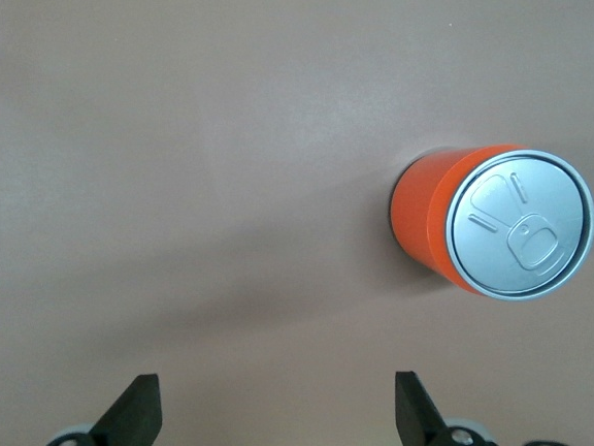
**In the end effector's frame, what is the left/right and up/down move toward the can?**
Right 22.3 cm, up 4.4 cm

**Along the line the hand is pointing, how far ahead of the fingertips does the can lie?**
27.1 cm

